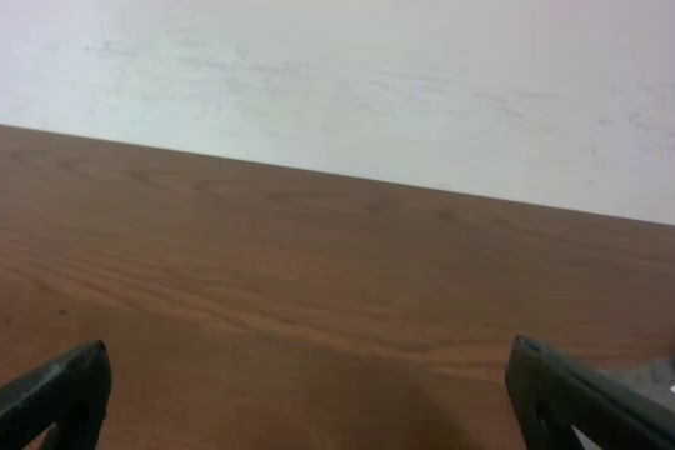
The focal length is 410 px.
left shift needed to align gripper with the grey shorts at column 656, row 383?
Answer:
no
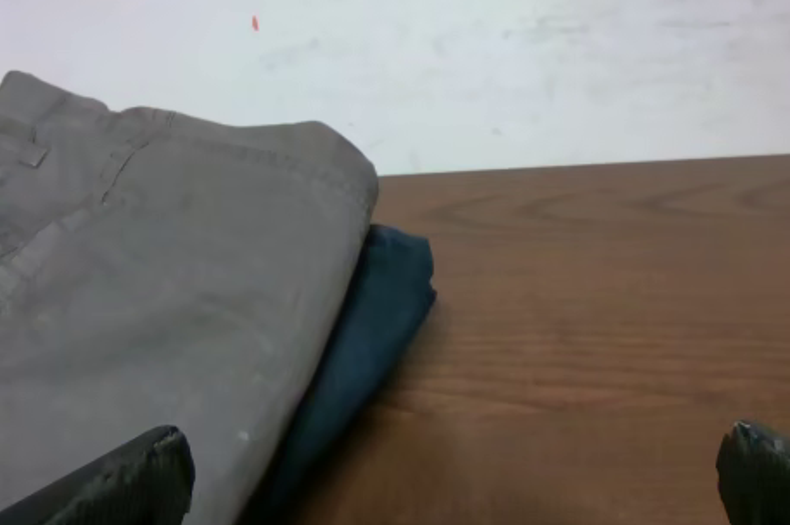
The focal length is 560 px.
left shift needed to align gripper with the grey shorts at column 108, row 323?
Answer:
yes
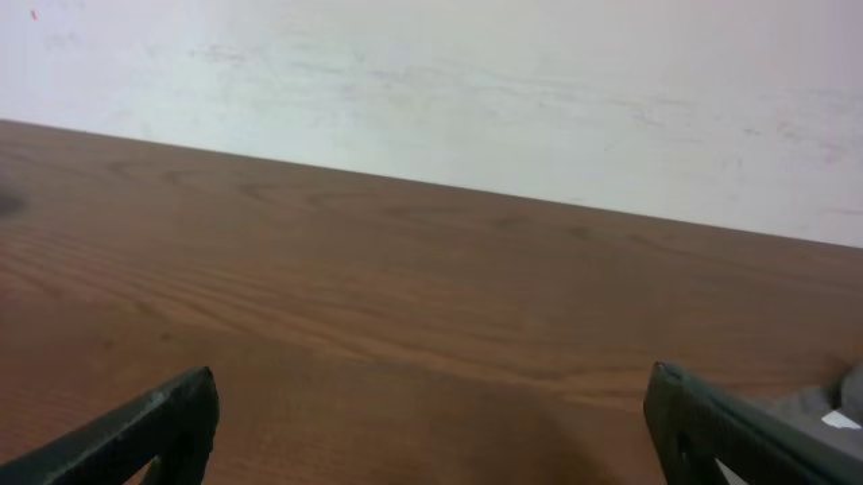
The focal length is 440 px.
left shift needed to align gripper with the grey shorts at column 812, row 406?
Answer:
no
